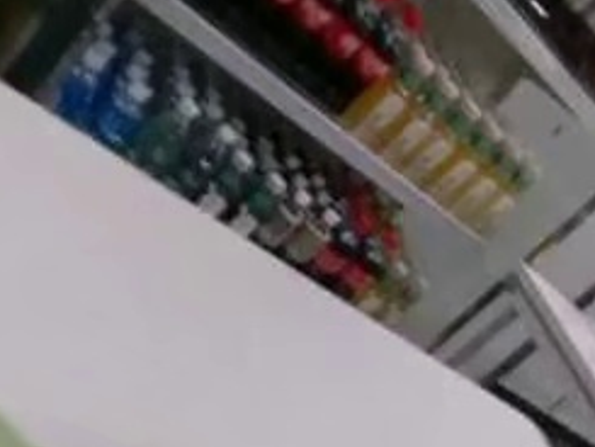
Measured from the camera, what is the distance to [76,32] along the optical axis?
3.782 feet

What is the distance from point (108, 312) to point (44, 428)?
99 millimetres

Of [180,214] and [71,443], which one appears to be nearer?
[71,443]

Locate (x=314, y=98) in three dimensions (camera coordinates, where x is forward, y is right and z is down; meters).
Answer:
(1.408, 0.033, -0.213)

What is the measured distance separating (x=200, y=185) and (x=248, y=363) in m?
0.966

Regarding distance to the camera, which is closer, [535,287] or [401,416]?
[401,416]

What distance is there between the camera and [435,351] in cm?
160.3

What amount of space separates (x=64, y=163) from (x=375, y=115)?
99.8 centimetres

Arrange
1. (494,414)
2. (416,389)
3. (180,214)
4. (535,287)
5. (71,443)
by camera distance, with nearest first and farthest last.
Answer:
(71,443), (180,214), (416,389), (494,414), (535,287)

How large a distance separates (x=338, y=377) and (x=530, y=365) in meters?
2.466

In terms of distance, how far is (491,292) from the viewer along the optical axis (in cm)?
161.1

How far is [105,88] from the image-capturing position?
133.2 centimetres

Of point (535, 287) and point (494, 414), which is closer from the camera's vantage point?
point (494, 414)

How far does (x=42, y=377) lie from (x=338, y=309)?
1.116ft

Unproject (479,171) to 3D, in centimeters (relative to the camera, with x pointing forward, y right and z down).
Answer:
(157.3, 36.2, -10.1)

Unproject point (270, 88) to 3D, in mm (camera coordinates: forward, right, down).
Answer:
(1347, -41, -218)

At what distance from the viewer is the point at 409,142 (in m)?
1.498

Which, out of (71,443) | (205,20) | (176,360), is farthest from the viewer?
(205,20)

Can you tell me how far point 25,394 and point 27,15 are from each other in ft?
2.980

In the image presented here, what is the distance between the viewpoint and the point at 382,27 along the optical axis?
4.523 ft

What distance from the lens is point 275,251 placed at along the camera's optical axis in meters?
1.557

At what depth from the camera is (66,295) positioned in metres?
0.417

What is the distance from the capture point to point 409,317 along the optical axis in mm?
1766
